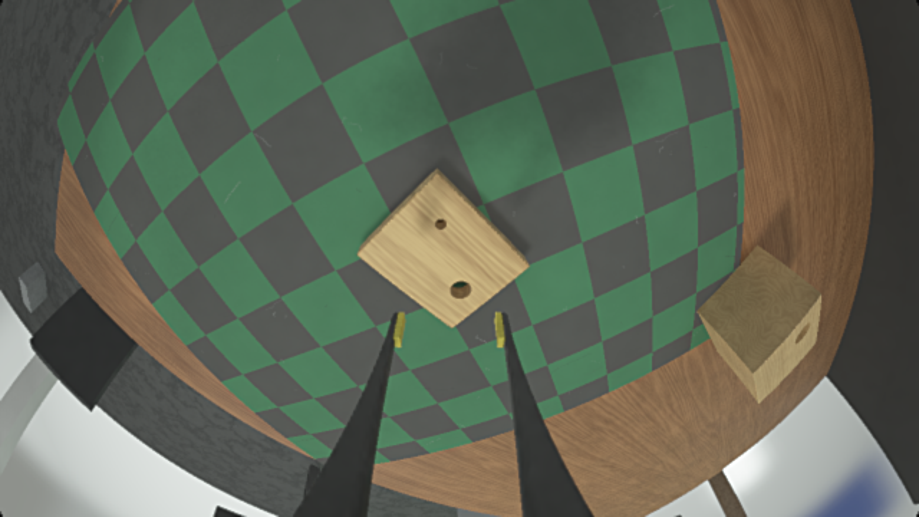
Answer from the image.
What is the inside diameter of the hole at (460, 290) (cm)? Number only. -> 1.2
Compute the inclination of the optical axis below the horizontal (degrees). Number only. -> 61
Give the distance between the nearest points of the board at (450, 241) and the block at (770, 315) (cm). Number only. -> 17.2
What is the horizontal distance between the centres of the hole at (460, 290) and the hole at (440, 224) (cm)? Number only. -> 3.9
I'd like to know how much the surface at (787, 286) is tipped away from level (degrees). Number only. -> 90
